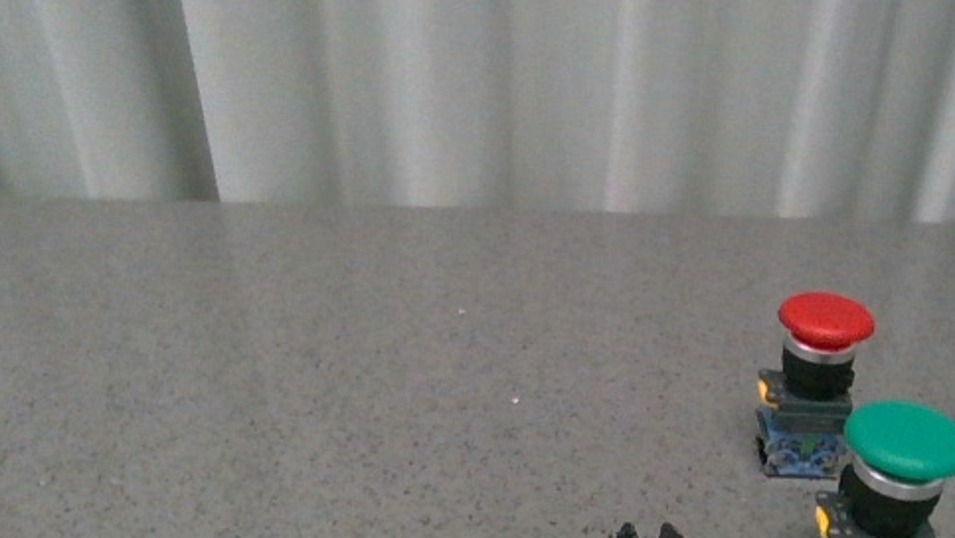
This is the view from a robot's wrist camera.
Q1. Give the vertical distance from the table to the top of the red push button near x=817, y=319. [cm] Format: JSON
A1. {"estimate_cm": 7}

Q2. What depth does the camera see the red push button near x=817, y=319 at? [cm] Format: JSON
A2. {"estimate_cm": 31}

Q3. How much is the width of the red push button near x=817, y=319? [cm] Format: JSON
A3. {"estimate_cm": 3}

